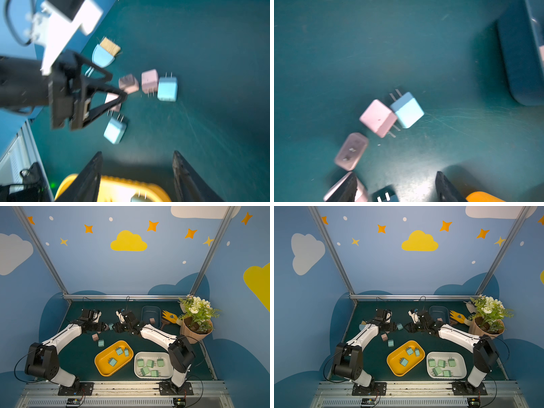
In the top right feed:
Q1. I'd like the distance from the camera to the upturned pink plug @ (351, 151).
A. 8 cm B. 35 cm C. 22 cm D. 13 cm
A1. D

Q2. I'd like the distance from the camera to the blue plug @ (407, 110).
A. 18 cm B. 34 cm
A2. A

Q3. I'd like the distance from the camera to pixel (452, 43).
A. 12 cm B. 2 cm C. 5 cm D. 26 cm
A3. D

Q4. I'd like the distance from the camera to pixel (407, 110).
A. 18 cm B. 10 cm
A4. A

Q5. I'd like the distance from the camera to pixel (462, 41).
A. 17 cm B. 27 cm
A5. B

Q6. I'd like the distance from the camera to pixel (493, 58).
A. 18 cm B. 46 cm C. 29 cm
A6. C

Q7. Quick one: pixel (523, 159) nearer the lens than pixel (300, 28)?
A. No B. Yes
A7. A

Q8. Could you estimate how far pixel (518, 54) is from the camera?
A. 172 cm B. 26 cm C. 92 cm D. 49 cm
A8. B

